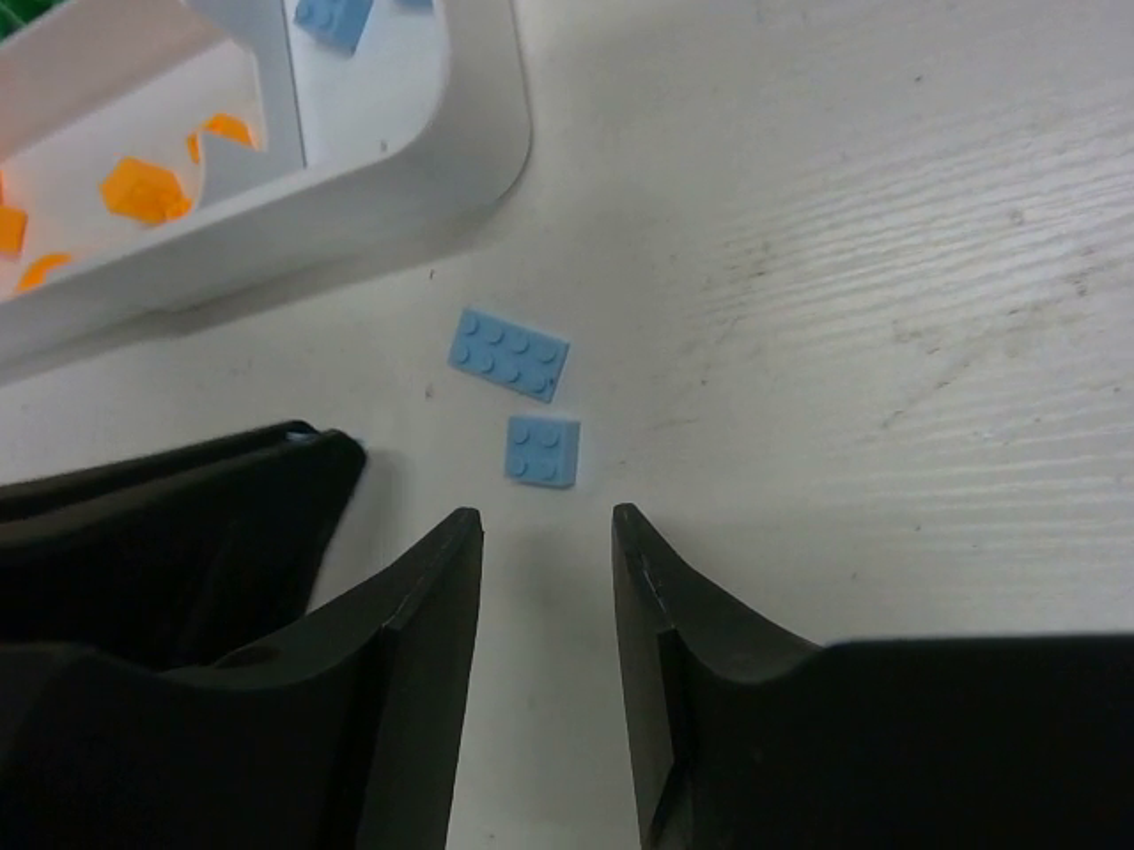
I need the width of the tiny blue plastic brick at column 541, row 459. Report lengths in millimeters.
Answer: 17 millimeters
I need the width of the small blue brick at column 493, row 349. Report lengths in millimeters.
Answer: 16 millimeters
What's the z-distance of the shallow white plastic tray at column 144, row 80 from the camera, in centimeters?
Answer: 22.8 centimeters
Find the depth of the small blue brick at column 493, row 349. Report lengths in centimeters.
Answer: 18.4 centimeters
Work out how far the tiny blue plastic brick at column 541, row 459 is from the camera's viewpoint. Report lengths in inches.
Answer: 6.8 inches
